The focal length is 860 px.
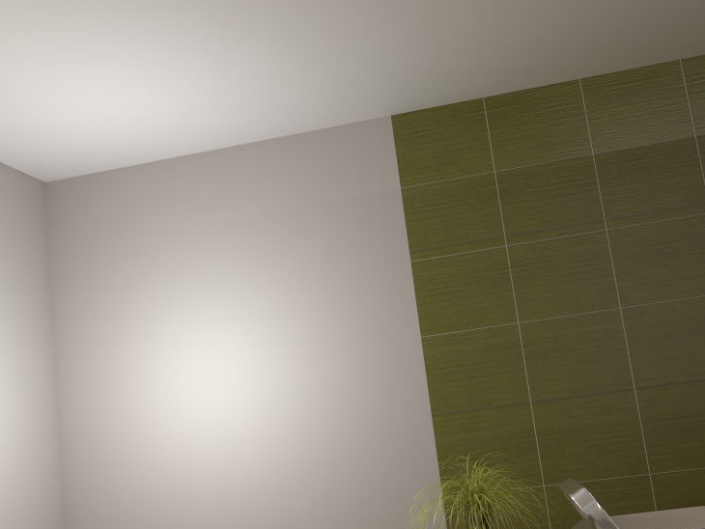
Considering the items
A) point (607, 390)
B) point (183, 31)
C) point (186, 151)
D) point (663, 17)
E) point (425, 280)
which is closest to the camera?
point (183, 31)

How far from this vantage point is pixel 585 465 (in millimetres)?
4266

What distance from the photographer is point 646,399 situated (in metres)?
4.25

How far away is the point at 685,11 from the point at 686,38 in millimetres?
326

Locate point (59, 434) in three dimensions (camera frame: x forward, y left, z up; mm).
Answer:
(4918, 1673, -974)

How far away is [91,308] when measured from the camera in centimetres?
502

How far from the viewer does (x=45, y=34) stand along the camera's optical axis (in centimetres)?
347

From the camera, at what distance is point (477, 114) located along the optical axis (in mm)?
4691

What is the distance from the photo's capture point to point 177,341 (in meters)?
4.87

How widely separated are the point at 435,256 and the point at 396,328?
0.44m

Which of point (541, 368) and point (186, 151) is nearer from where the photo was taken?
point (541, 368)

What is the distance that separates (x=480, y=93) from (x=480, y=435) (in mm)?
1828

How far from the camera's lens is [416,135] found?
4.75 metres

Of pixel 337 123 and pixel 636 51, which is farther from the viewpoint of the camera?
pixel 337 123

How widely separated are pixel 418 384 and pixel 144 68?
209 centimetres

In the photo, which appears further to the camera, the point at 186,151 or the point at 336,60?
the point at 186,151

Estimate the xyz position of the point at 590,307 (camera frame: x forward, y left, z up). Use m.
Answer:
(4.39, -1.23, -0.22)

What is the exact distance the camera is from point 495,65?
4288mm

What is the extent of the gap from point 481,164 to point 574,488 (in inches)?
113

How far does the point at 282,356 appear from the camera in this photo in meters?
4.72

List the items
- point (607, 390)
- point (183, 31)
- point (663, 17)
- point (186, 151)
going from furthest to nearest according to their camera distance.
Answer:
1. point (186, 151)
2. point (607, 390)
3. point (663, 17)
4. point (183, 31)

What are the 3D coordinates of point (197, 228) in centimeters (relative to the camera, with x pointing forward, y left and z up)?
(496, 89, 21)

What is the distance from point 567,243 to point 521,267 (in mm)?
267
